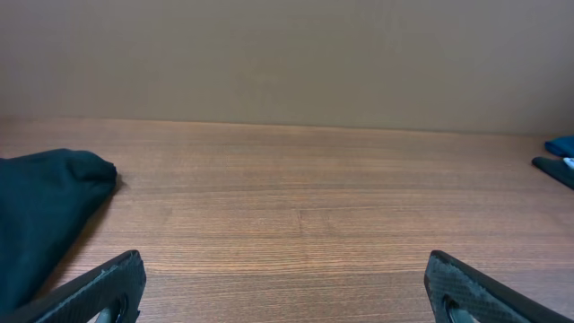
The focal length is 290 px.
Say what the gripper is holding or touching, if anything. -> nothing
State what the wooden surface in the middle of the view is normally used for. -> putting things on
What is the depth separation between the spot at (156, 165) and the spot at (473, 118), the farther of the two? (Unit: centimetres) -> 21.2 cm
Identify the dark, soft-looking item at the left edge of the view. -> a piece of dark fabric
